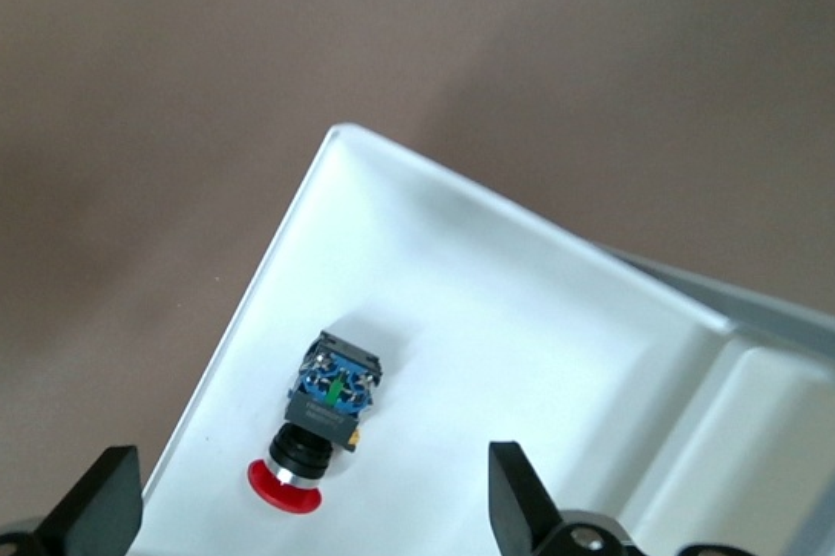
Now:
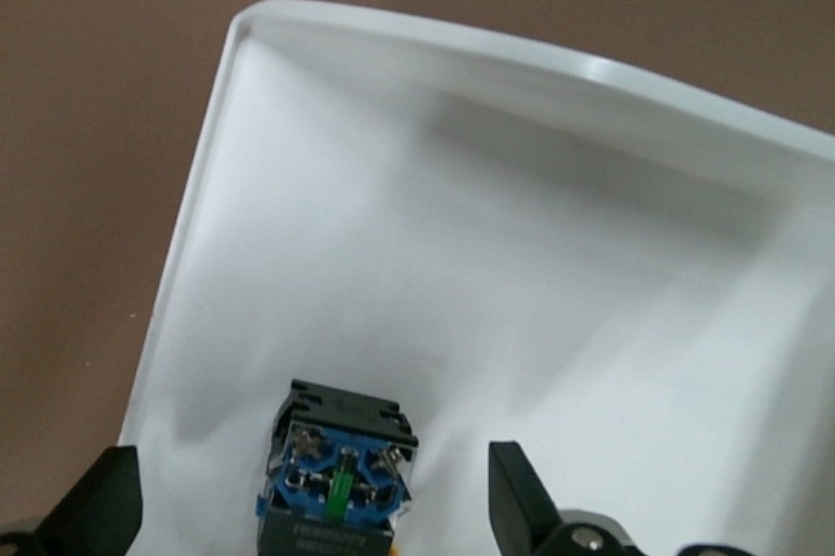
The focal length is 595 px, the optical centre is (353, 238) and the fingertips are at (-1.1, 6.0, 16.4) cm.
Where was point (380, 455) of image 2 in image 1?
[361, 377]
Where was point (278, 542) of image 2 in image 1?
[296, 410]
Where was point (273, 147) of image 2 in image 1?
[339, 202]
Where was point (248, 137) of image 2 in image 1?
[327, 194]
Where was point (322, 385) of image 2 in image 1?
[337, 336]
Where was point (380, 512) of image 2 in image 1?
[354, 407]
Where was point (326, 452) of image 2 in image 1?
[332, 368]
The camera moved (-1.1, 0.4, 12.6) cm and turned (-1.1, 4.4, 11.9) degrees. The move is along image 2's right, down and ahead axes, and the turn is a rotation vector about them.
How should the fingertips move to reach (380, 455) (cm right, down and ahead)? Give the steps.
Same point in image 1: (361, 377)
Lens distortion: small
With the camera's turn undone = (361, 377) rotated by (1.1, -4.4, -11.9) degrees = (343, 365)
Parallax in y = 365 - 455 = -90 px
Pixels from centre = 365 - 238 = 127 px
Depth = (focal length · move down - pixels from centre · move ahead) / parallax = (595 · 0.4 - 127 · 12.6) / (-90) = (238 - 1600.2) / (-90) = -1362.2 / (-90) = 15.1 cm
Right of the camera = (x - centre x) · depth / focal length = (380 - 353) · 15.1 / 595 = 0.7 cm
Down from the camera = (y - centre y) · depth / focal length = (455 - 238) · 15.1 / 595 = 5.5 cm
From the fingertips = (right, down, depth) - fingertips = (0.7, 5.5, 15.1) - (-1.1, 6.0, 16.4) = (1.8, -0.5, -1.3) cm
Would closing now pinch that exact spot? yes
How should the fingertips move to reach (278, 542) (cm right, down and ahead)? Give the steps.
Same point in image 1: (296, 410)
Lens distortion: small
With the camera's turn undone = (296, 410) rotated by (1.1, -4.4, -11.9) degrees = (286, 412)
Parallax in y = 412 - 542 = -130 px
Pixels from centre = 412 - 238 = 174 px
Depth = (focal length · move down - pixels from centre · move ahead) / parallax = (595 · 0.4 - 174 · 12.6) / (-130) = (238 - 2192.4) / (-130) = -1954.4 / (-130) = 15.0 cm
Right of the camera = (x - centre x) · depth / focal length = (278 - 353) · 15.0 / 595 = -1.9 cm
Down from the camera = (y - centre y) · depth / focal length = (542 - 238) · 15.0 / 595 = 7.7 cm
From the fingertips = (right, down, depth) - fingertips = (-1.9, 7.7, 15.0) - (-1.1, 6.0, 16.4) = (-0.8, 1.7, -1.4) cm
Would closing now pinch that exact spot? maybe
